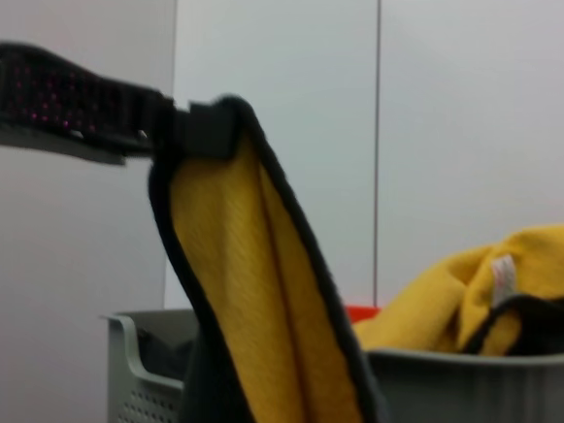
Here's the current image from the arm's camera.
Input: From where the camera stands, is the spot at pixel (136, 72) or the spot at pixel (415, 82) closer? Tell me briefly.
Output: The spot at pixel (415, 82) is in front.
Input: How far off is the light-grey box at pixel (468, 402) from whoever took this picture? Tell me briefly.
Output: The depth is 9.4 inches.
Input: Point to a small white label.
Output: (502, 276)
